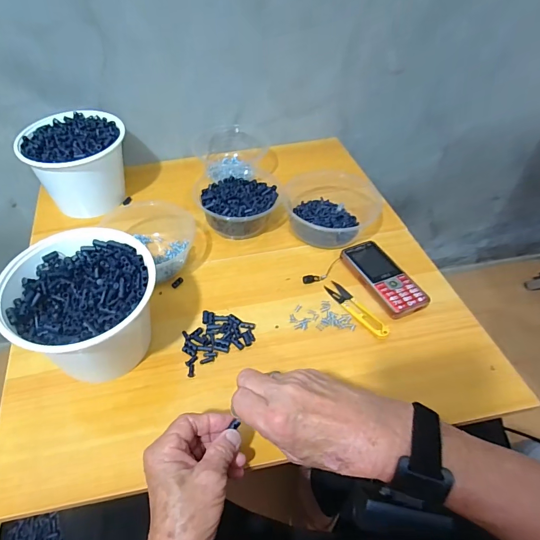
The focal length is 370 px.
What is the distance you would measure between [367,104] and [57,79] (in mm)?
570

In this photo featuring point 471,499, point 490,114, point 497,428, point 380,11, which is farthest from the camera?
point 490,114

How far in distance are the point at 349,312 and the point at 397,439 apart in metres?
0.238

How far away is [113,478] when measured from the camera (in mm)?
341

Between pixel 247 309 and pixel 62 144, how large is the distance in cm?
39.0

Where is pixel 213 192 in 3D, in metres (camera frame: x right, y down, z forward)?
(-0.096, -0.118, 0.597)

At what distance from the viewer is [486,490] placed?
267 millimetres

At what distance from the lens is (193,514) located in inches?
10.51

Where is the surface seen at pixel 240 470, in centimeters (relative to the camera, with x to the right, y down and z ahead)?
(-3.0, 19.3, 33.9)

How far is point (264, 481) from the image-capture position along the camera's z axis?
29.17 inches

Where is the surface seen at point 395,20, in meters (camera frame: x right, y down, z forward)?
(0.198, -0.412, 0.713)

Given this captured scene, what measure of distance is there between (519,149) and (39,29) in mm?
1056

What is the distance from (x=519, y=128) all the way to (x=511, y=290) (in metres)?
0.527

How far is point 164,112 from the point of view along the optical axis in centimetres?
68.9

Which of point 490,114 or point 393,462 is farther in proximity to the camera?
point 490,114

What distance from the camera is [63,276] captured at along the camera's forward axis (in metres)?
0.418

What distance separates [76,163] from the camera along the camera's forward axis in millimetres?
547

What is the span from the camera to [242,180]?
62.9 centimetres

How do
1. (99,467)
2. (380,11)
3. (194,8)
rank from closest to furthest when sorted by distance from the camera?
(99,467), (194,8), (380,11)

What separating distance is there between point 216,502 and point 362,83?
0.760 m

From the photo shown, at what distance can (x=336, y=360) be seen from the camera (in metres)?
0.464

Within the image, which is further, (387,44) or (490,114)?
(490,114)

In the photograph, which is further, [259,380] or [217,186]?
[217,186]
